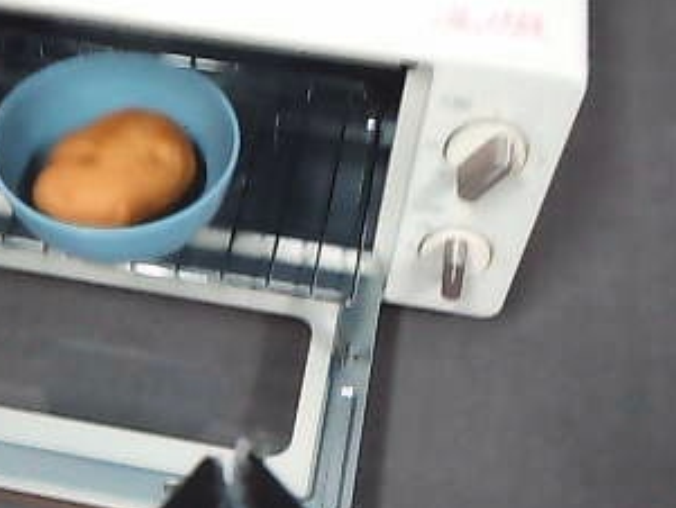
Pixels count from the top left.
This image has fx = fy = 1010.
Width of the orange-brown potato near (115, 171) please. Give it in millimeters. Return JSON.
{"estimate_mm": 84}

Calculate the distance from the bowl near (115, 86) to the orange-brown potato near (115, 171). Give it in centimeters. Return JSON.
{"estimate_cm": 6.7}

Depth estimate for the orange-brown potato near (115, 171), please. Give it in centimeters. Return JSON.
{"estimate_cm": 47.1}

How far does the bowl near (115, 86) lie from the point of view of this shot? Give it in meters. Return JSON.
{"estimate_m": 0.516}

